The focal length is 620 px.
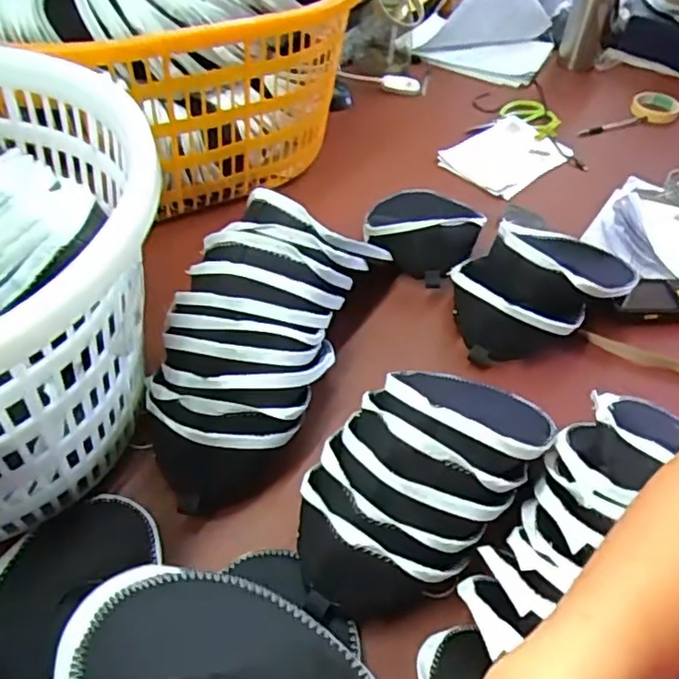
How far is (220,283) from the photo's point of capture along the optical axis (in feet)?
2.114

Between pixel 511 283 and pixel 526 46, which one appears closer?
pixel 511 283

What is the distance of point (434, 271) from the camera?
0.837m

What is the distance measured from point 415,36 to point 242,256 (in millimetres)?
952

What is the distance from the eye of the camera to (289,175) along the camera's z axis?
1.011 metres

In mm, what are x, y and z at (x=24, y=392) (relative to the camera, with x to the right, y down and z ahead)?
(-227, 38, 449)

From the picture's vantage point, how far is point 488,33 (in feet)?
4.257

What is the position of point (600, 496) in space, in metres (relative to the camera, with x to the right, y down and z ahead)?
(0.223, 0.135, 0.536)

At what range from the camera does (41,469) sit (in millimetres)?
530

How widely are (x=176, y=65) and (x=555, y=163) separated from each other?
62.6 centimetres

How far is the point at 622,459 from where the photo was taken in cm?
56.5

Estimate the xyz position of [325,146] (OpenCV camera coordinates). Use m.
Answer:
(-0.024, -0.329, 1.062)

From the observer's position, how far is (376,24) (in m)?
1.326

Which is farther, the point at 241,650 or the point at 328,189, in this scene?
the point at 328,189

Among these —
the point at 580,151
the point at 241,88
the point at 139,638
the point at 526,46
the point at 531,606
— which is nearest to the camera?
the point at 139,638

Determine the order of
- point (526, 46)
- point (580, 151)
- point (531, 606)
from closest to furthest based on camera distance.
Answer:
point (531, 606) < point (580, 151) < point (526, 46)

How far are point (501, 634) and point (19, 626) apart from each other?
1.332 ft

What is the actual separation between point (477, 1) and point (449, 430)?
103.9 centimetres

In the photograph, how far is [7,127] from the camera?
67.5cm

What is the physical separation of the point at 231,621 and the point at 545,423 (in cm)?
39.0

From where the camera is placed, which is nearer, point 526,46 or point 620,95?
point 620,95

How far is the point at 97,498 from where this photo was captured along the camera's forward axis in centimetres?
63.5

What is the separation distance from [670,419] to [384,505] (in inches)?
14.23
